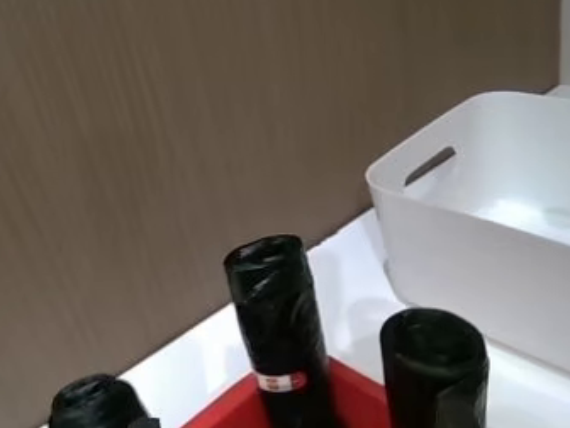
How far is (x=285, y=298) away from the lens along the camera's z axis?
35.9cm

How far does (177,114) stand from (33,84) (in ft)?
0.376

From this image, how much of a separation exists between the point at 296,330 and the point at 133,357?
23.9 centimetres

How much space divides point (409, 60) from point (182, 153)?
0.271 meters

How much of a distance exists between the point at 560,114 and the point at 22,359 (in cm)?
48.0

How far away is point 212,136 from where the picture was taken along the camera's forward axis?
21.45 inches

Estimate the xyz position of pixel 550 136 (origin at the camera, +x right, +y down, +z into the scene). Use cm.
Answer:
(23.5, -6.8, 59.5)

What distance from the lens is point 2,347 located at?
1.563ft

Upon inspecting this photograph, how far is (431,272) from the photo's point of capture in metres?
0.511

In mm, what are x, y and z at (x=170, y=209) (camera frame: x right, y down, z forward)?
(-93, -3, 539)

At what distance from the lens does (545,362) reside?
18.88 inches

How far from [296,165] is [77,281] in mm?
222

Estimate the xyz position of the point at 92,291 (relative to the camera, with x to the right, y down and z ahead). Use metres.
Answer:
(-0.149, 0.059, 0.512)

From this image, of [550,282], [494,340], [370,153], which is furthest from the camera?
[370,153]

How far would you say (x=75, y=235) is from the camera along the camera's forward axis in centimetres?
49.0

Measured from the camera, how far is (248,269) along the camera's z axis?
14.01 inches

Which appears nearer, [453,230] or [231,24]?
[453,230]

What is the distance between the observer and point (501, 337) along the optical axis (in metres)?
0.494

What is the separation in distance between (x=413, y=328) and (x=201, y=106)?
29.3cm

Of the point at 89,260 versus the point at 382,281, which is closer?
the point at 89,260

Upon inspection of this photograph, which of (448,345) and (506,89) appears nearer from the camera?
(448,345)

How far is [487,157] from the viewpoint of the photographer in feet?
2.075

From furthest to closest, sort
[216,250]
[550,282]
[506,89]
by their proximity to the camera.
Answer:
[506,89], [216,250], [550,282]
